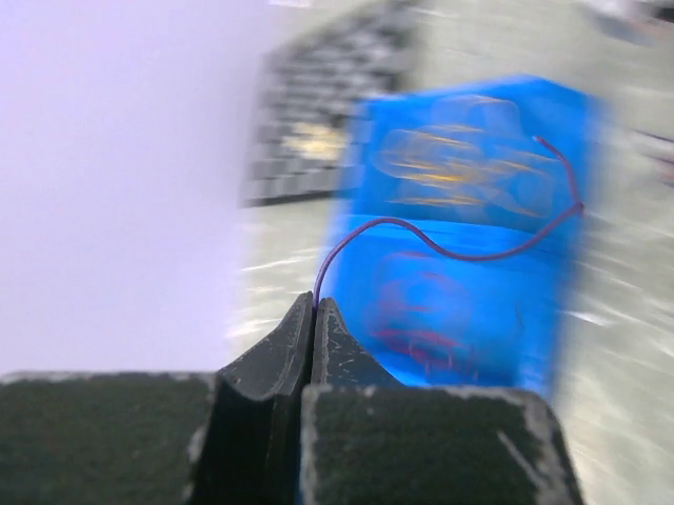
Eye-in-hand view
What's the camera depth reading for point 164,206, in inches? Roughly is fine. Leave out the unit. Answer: 27
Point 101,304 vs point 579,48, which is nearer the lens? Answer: point 579,48
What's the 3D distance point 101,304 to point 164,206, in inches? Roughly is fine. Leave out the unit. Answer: 7
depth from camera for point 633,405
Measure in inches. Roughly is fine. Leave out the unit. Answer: 14
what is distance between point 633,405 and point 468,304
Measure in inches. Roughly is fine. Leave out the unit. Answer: 7
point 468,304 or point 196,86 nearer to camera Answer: point 468,304
